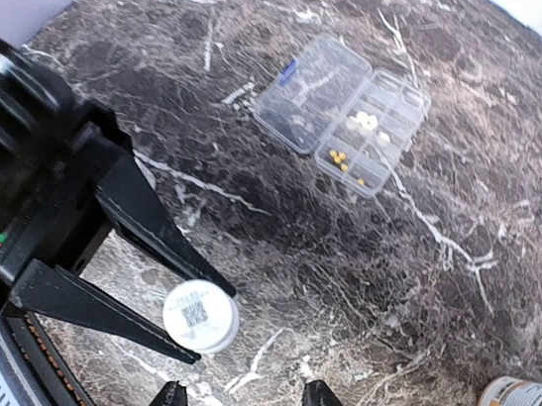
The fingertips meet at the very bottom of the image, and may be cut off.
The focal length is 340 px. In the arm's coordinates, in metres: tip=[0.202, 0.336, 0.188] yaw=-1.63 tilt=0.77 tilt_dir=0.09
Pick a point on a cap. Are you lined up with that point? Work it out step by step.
Cap: pixel (200, 315)
Where the gripper would land if it went straight down: (277, 355)
Offset right in the image ≈ -0.019 m
Offset up in the image ≈ 0.026 m
Image right, in the arm's axes = (cos(yaw), sin(yaw)) = (cos(-1.63), sin(-1.63)) = (-0.059, -0.998)
Image up, in the arm's axes = (-sin(yaw), cos(yaw)) = (0.998, -0.059)
Move = offset right × image right + offset up × image up = -0.019 × (-0.059, -0.998) + 0.026 × (0.998, -0.059) = (0.027, 0.017) m
Target = tip + move = (0.202, 0.336) + (0.027, 0.017) = (0.229, 0.353) m
Length of the move = √(0.027² + 0.017²) = 0.032 m
Lined up (within 0.02 m)? 0.032 ≥ 0.02, so no
